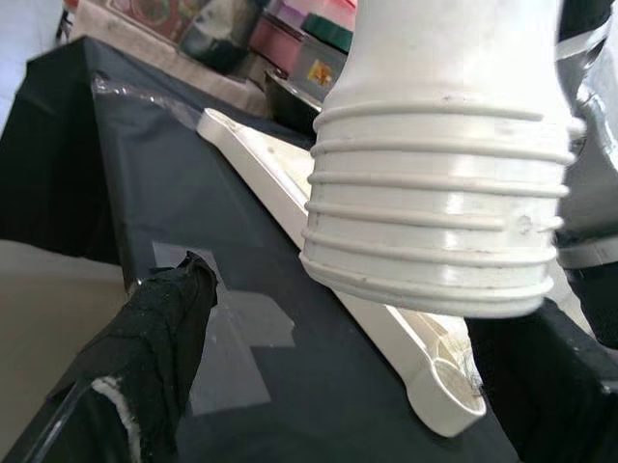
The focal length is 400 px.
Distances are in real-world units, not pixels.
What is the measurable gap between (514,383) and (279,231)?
0.350 m

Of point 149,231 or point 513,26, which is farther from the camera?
point 149,231

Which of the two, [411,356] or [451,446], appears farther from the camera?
[411,356]

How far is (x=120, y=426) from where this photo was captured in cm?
5.9

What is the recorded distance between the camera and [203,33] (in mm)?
932

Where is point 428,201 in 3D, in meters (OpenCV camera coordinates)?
(0.019, -0.005, 0.064)

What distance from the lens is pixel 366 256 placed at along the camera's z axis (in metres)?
0.070

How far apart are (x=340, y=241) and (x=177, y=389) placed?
0.042 m

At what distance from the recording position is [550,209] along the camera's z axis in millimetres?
70

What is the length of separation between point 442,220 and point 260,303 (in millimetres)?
239

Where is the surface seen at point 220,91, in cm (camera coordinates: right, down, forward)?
(-23.4, -36.3, 99.9)

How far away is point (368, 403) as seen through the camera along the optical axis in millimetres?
266

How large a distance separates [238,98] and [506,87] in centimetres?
104.6

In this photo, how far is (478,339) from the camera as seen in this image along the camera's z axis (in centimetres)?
8.5

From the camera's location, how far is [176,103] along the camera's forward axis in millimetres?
579

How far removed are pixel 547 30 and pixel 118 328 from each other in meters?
0.092

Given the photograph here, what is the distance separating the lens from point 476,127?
0.063 m

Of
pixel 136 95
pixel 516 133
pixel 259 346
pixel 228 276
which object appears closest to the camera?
pixel 516 133

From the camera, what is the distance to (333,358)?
28.6cm

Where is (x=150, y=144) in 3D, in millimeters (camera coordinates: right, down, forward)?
(-174, -96, 420)

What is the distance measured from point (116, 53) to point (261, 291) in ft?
1.816

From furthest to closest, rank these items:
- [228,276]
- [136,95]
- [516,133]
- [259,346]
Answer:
[136,95]
[228,276]
[259,346]
[516,133]

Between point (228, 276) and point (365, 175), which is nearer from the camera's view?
point (365, 175)
